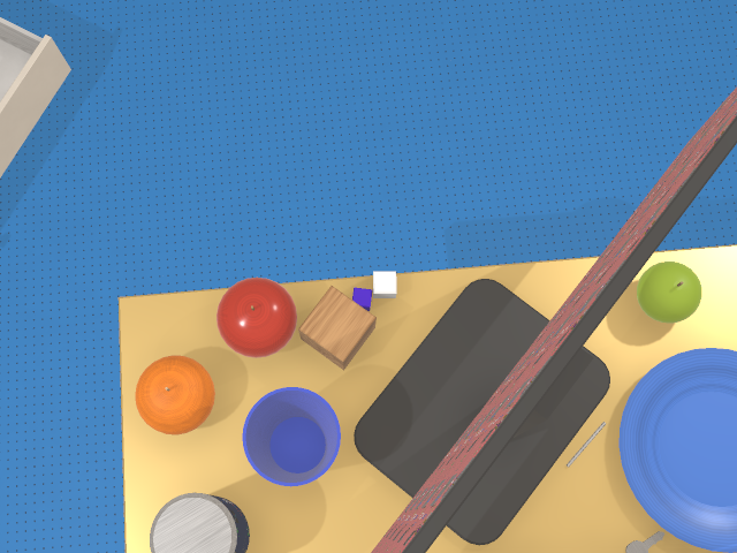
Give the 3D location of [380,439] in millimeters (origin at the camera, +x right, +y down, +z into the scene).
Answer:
(12, 156, 917)

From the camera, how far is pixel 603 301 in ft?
1.504

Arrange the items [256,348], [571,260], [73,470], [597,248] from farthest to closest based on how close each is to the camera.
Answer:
[597,248] > [73,470] > [571,260] > [256,348]

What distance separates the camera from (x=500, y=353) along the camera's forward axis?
940mm

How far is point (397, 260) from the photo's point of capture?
6.106 ft

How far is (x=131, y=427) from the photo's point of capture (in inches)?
36.42

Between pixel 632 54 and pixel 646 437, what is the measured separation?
1251 mm

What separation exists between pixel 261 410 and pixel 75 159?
121.7 cm

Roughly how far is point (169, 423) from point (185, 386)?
0.037 meters

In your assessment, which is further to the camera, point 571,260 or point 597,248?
point 597,248

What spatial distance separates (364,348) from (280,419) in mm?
110

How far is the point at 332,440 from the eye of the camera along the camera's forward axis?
86.5 centimetres

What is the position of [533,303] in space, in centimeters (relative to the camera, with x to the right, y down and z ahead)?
(16.5, 2.7, 96.3)

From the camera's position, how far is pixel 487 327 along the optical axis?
3.103ft

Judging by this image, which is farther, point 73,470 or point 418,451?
point 73,470

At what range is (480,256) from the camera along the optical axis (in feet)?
6.123

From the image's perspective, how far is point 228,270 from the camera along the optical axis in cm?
185.1

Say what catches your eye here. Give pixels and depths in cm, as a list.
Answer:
- cup (291, 437): 92.1 cm
- block (337, 327): 89.9 cm
- monitor (506, 332): 94.5 cm
